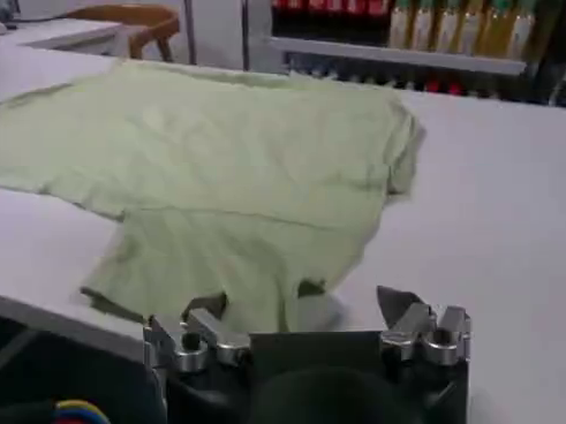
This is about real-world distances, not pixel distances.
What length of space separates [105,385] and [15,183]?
0.976 metres

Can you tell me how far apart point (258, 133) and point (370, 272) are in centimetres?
27.5

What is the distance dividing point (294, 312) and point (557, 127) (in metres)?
0.527

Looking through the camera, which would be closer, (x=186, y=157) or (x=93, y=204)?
(x=93, y=204)

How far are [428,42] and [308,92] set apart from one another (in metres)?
0.835

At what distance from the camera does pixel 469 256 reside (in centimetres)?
29.8

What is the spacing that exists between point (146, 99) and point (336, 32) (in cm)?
96.6

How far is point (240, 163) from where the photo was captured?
42.1 centimetres

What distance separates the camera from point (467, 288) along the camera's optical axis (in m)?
0.269

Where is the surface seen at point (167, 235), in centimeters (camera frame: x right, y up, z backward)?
(-9.1, -1.9, -30.3)

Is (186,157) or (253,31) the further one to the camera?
(253,31)

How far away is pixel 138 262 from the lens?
282mm

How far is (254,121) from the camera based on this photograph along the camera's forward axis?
0.524 m

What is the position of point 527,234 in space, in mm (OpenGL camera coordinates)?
(213, -20, -323)

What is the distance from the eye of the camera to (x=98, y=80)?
0.678 meters

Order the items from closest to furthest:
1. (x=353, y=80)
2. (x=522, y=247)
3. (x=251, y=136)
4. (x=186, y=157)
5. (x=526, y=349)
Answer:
(x=526, y=349)
(x=522, y=247)
(x=186, y=157)
(x=251, y=136)
(x=353, y=80)

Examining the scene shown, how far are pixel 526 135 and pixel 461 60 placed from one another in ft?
2.750

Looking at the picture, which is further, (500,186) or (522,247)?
(500,186)

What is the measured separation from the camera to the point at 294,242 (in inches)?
11.89

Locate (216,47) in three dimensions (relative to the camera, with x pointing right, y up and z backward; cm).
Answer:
(-36.5, 89.5, -210.6)

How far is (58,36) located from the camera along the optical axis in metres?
1.015

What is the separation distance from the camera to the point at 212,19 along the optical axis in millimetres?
2034

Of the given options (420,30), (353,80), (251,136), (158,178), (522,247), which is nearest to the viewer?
(522,247)
